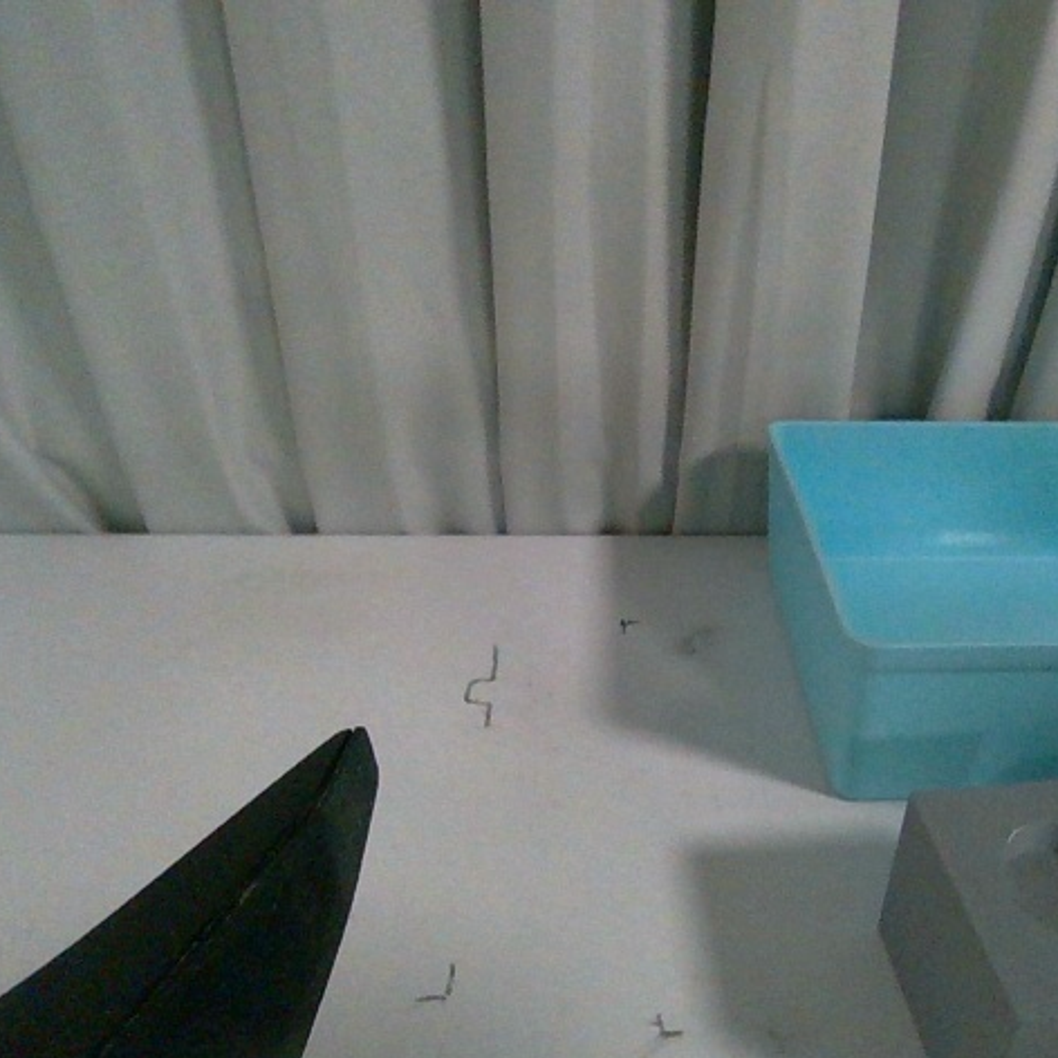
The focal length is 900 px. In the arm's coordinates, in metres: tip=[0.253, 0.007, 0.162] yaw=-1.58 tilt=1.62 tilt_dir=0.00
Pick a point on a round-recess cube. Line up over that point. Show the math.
Round-recess cube: at (998, 929)
Spot straight below the gripper: below the image
Error right in the image ≈ 0.110 m
Error up in the image ≈ 0.112 m
Image right, in the arm's axes = (cos(yaw), sin(yaw)) = (cos(-1.58), sin(-1.58)) = (-0.009, -1.000)
Image up, in the arm's axes = (-sin(yaw), cos(yaw)) = (1.000, -0.009)
Move = error right × image right + error up × image up = 0.110 × (-0.009, -1.000) + 0.112 × (1.000, -0.009) = (0.111, -0.111) m
Goal = tip + move = (0.253, 0.007) + (0.111, -0.111) = (0.364, -0.104) m
Distance to move = √(0.111² + (-0.111)²) = 0.157 m
Already lined up (within 0.02 m)? 0.157 ≥ 0.02, so no
